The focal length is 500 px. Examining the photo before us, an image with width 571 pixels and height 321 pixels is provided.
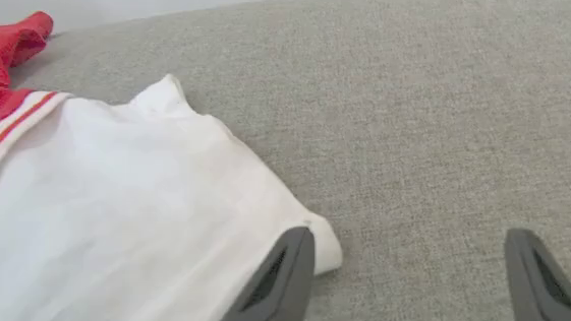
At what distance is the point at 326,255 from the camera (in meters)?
0.141

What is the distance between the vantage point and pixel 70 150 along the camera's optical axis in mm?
205

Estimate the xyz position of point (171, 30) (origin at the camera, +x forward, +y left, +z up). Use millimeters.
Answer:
(312, 63, 73)

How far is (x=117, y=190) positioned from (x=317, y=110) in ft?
0.253

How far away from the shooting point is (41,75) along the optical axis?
0.955 feet

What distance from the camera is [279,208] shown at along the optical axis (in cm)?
16.2

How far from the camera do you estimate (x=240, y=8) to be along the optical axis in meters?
0.331

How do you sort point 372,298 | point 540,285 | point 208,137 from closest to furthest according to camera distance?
point 540,285, point 372,298, point 208,137

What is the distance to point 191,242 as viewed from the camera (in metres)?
0.161

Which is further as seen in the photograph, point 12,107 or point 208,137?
point 12,107

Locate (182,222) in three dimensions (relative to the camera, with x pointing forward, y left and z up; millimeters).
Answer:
(167, 31, -20)

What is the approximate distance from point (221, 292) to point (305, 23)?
0.180 meters

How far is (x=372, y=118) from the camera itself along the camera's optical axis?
0.642 feet

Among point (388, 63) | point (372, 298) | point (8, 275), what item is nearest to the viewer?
point (372, 298)

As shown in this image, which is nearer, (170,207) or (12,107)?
(170,207)

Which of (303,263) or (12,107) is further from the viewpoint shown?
(12,107)

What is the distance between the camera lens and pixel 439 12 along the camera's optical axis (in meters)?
0.267

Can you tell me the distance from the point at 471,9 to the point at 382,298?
19.0 cm

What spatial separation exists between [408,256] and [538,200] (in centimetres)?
4.7

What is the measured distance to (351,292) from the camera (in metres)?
0.139

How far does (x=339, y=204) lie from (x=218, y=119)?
0.075 meters

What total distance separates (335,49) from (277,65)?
0.029 meters

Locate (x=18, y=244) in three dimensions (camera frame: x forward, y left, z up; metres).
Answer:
(0.174, 0.079, -0.026)
